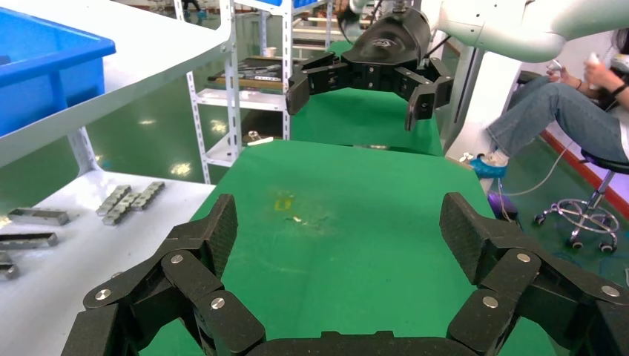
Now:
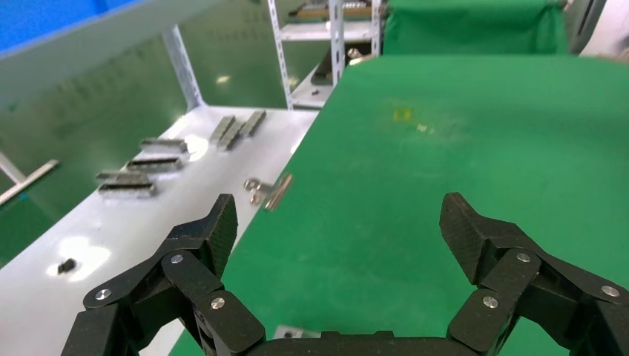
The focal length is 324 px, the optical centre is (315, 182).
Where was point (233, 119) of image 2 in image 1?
[127, 189]
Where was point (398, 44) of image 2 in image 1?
[305, 120]
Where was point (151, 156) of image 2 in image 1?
[20, 230]
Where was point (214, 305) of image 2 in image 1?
on the gripper
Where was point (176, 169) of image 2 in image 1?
[49, 245]
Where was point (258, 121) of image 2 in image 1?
[154, 193]
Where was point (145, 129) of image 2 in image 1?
[39, 174]
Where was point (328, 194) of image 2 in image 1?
hidden
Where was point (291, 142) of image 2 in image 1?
[182, 219]
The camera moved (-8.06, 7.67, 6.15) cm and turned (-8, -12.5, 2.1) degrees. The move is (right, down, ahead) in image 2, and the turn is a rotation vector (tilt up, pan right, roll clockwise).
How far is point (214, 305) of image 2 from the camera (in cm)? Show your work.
Match in image 1: it moves with the camera, so can't triangulate
Depth ~ 8.7 cm
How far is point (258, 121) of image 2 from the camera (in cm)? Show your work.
Match in image 1: (154, 193)
Lens distortion: small
Corrected for the turn = (154, 193) rotated by (8, 12.5, -2.1) degrees = (234, 153)
Disparity in y = 153 - 121 = 32 px
Pixels from centre = 153 - 182 = -29 px
Depth = (focal length * move down - pixels from centre * move ahead) / disparity = (324 * 7.67 - (-29) * 6.15) / 32 = (2485.08 - (-178.35)) / 32 = 2663.43 / 32 = 83.2 cm
